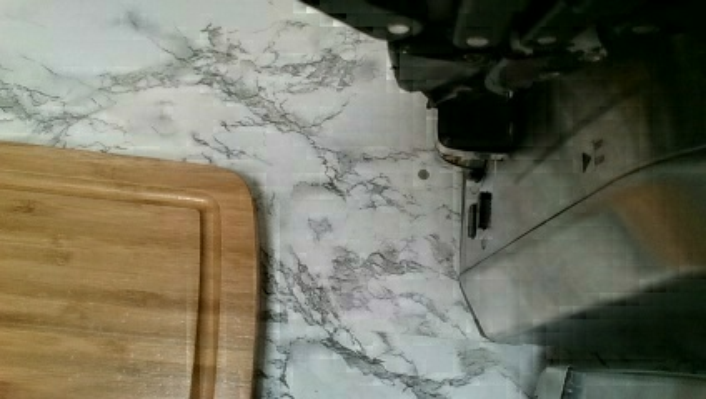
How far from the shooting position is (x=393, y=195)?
280 millimetres

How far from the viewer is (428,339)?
0.255 meters

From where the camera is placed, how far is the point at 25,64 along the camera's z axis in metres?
0.290

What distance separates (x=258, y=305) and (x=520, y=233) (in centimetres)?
12.8

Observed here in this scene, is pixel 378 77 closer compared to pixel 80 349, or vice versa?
pixel 80 349

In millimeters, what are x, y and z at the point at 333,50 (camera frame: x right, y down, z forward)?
(-16, -86, 307)

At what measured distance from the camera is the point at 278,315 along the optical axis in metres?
0.255

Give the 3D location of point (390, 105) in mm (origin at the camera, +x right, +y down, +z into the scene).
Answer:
(17, -52, 298)

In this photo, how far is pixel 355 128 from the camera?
0.955 feet

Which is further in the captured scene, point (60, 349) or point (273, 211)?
point (273, 211)

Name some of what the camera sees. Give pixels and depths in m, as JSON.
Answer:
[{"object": "toaster", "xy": [583, 215], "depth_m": 0.139}]

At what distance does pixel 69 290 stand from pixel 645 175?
0.233 meters

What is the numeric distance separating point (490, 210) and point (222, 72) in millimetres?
177

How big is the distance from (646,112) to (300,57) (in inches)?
8.63

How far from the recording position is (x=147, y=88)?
11.39 inches

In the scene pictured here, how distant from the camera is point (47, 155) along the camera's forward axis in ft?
0.842

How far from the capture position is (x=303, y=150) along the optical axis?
0.285m

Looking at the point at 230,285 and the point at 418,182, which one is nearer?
the point at 230,285
